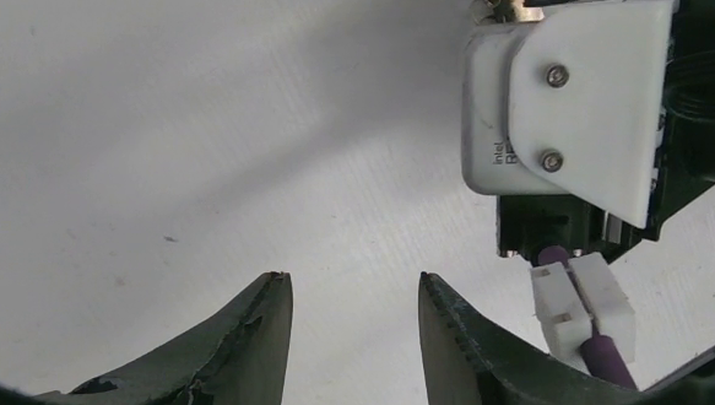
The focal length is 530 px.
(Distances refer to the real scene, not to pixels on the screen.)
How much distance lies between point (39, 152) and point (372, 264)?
0.610 feet

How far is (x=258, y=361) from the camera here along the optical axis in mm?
101

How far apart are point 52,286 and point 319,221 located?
14.7 cm

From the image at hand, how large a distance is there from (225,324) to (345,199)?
206mm

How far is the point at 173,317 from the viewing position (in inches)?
11.81

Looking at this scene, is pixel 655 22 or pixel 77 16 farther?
pixel 77 16

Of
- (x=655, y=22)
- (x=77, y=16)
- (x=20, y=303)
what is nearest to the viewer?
(x=655, y=22)

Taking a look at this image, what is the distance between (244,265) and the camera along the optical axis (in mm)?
302

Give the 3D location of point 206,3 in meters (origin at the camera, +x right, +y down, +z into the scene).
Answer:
(-0.075, -0.098, 0.266)

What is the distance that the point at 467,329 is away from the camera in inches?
3.85

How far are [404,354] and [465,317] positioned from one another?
24.2 centimetres

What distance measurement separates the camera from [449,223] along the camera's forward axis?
1.055 ft

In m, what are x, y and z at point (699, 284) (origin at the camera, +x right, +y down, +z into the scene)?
(0.243, 0.058, 0.373)

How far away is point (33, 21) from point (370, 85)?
6.57 inches

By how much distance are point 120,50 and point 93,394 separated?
236 millimetres

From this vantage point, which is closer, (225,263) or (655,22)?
(655,22)

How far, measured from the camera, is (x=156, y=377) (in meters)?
0.07

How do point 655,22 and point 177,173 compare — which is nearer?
point 655,22

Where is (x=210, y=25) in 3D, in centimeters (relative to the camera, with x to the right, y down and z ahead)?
(-7.4, -8.8, 26.8)

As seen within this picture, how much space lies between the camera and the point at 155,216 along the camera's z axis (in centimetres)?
28.5

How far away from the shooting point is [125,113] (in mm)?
270

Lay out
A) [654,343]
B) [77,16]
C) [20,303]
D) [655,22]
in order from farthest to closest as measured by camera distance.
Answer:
1. [654,343]
2. [20,303]
3. [77,16]
4. [655,22]

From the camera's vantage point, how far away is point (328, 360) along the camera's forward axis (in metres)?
0.33
